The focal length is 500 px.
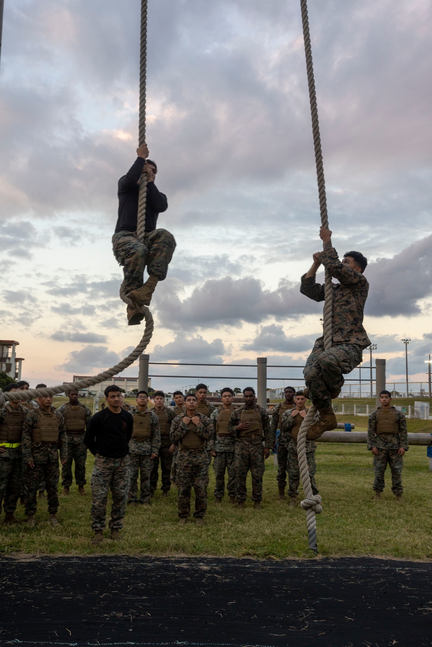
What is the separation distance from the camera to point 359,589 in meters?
4.81

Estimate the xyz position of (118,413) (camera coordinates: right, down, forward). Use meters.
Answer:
(-1.25, 1.15, 6.39)

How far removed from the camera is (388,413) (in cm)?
870

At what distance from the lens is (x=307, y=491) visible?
4219 mm

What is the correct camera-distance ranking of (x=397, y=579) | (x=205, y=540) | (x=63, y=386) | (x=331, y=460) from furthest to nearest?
1. (x=331, y=460)
2. (x=205, y=540)
3. (x=397, y=579)
4. (x=63, y=386)

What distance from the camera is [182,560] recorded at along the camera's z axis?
5645 mm

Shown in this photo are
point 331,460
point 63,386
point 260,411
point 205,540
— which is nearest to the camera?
point 63,386

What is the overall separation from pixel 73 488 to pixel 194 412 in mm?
3481

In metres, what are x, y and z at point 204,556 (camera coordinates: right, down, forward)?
(-0.14, 2.71, 5.81)

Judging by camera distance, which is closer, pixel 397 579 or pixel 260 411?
pixel 397 579

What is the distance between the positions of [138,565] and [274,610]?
1782 millimetres

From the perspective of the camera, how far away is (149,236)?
157 inches

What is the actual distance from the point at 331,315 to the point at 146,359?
7696 mm

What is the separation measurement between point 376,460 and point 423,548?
2.64 metres

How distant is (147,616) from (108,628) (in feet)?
1.18

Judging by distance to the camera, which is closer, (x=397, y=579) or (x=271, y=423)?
(x=397, y=579)

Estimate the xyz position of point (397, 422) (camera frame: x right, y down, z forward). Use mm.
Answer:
(3125, 1706, 8625)

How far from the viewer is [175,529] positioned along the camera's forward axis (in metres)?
6.69

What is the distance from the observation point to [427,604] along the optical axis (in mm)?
4469

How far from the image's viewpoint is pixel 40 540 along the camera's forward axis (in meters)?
6.12

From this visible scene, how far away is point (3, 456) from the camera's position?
22.2 ft

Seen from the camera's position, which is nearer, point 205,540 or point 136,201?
point 136,201

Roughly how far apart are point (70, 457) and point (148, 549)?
345cm
